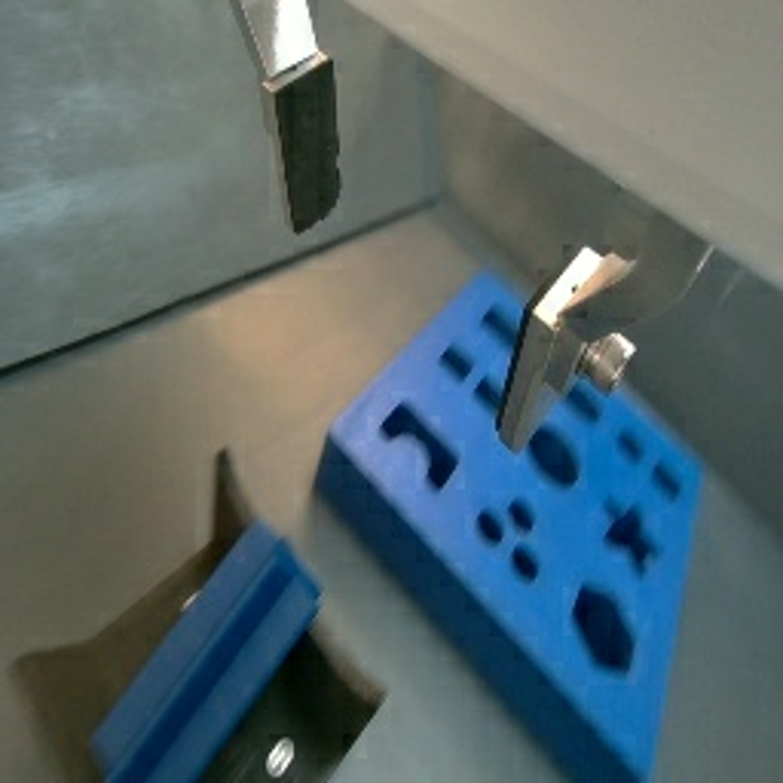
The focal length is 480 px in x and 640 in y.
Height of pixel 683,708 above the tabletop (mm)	0
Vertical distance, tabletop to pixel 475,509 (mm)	49
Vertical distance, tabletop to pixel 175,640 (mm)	56
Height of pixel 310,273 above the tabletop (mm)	0
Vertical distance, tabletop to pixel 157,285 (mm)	15
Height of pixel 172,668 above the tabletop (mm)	54
